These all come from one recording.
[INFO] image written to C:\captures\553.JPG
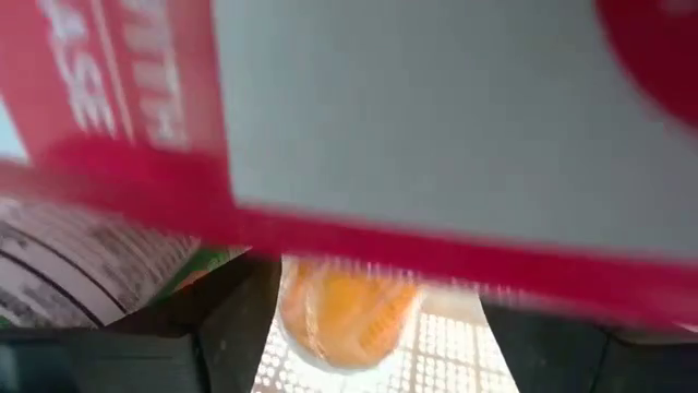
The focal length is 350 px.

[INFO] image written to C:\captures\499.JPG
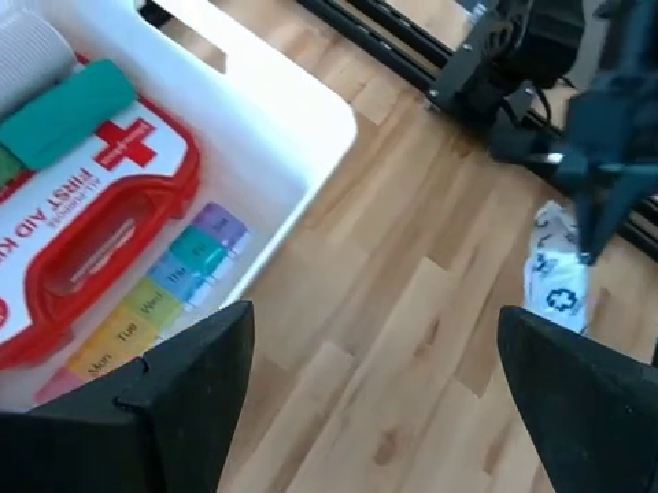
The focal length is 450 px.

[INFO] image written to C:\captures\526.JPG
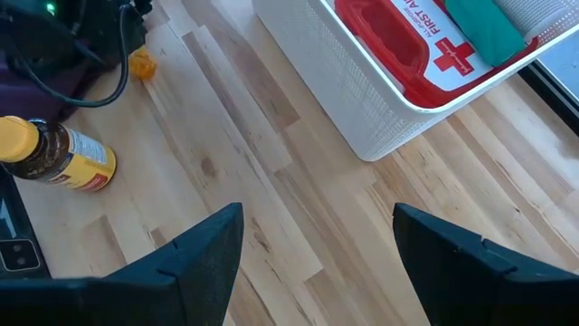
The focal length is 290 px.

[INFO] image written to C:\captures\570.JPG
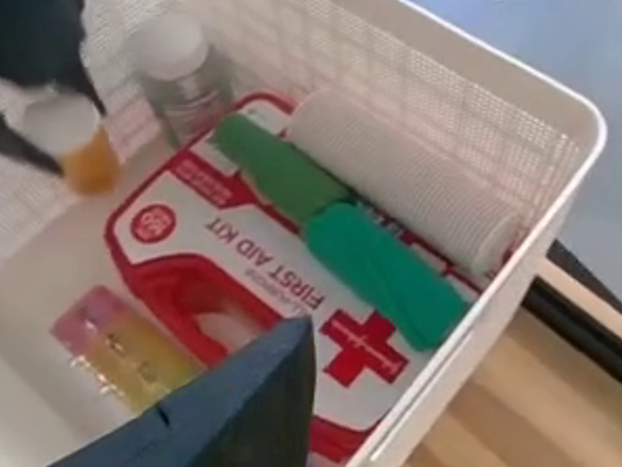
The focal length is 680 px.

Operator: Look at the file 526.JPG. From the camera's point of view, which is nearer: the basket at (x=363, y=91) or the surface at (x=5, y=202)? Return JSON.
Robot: {"estimate": "basket at (x=363, y=91)"}
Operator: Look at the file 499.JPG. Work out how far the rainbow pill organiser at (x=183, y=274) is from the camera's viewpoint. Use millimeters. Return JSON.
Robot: {"estimate_mm": 418}
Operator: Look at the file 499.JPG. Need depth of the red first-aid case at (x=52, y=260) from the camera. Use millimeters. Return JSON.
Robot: {"estimate_mm": 342}
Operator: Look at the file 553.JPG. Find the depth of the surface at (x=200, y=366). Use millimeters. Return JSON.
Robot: {"estimate_mm": 60}
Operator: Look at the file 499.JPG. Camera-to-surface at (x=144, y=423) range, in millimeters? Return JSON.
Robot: {"estimate_mm": 59}
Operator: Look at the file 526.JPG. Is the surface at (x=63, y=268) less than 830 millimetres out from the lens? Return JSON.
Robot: {"estimate": true}
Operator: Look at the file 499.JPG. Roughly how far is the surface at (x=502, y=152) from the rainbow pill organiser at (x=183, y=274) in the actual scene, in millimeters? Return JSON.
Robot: {"estimate_mm": 310}
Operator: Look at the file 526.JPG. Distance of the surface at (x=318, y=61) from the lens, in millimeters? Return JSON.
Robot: {"estimate_mm": 339}
